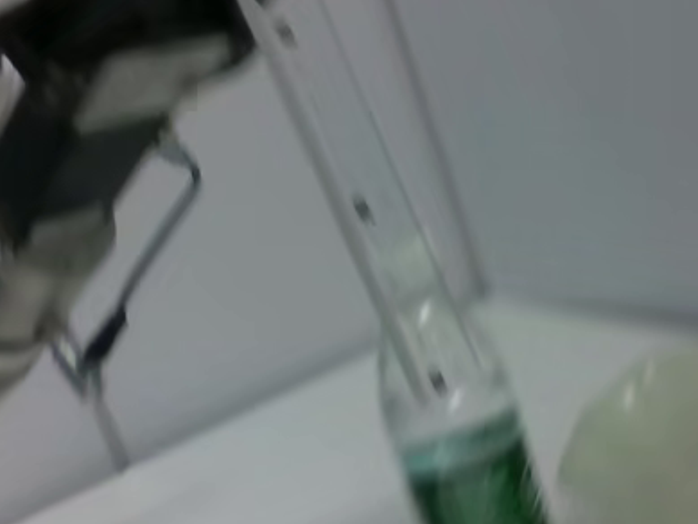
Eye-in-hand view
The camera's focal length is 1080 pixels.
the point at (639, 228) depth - 30 in
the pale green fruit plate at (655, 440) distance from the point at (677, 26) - 11 in
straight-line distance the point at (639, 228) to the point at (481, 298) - 10 in
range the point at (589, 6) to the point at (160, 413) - 18 in
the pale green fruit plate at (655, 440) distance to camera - 21 in
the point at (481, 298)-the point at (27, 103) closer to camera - The point at (27, 103)
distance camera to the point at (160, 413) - 36 in
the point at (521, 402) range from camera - 29 in
